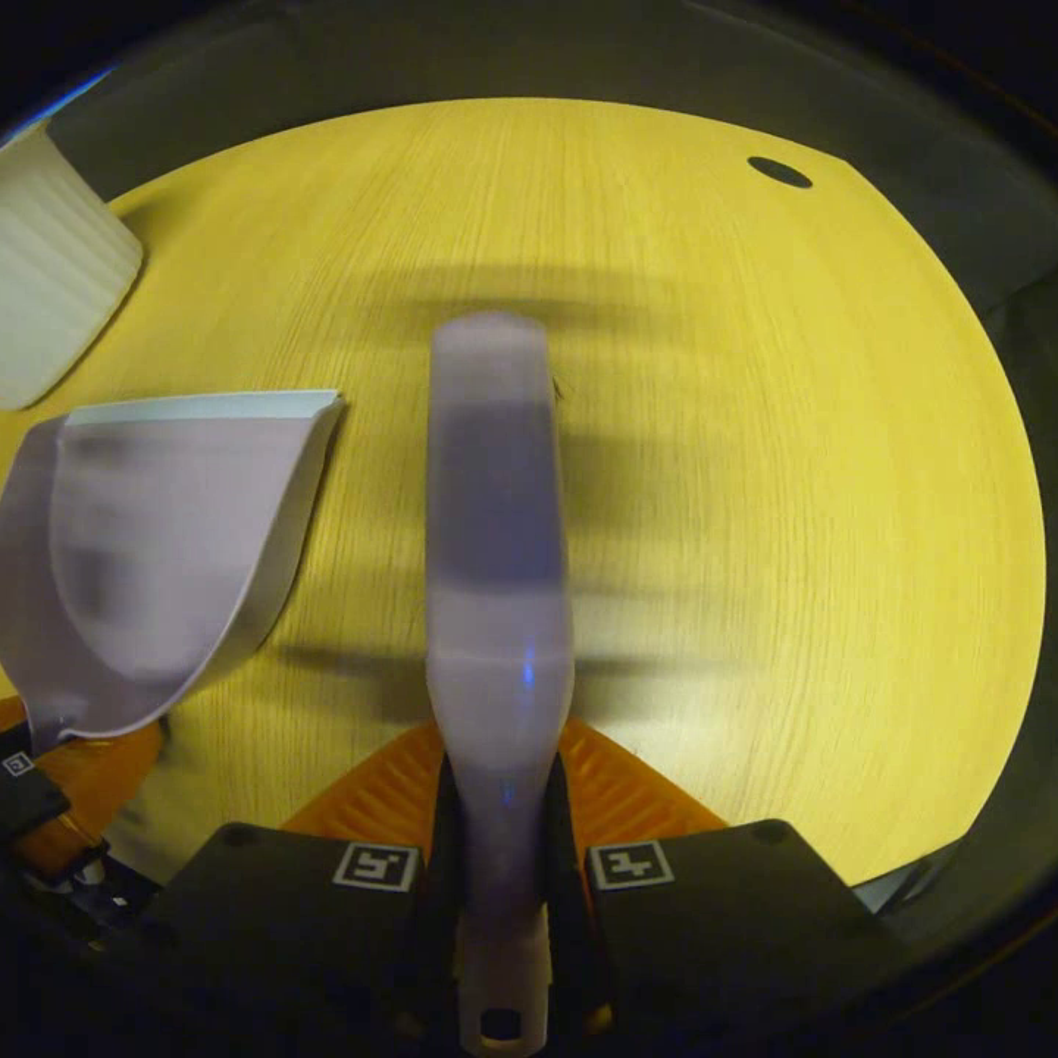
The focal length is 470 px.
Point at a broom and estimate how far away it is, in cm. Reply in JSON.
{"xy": [495, 544], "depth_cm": 10.4}
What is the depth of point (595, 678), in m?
0.155
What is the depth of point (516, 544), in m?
0.104
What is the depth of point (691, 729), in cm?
15.2
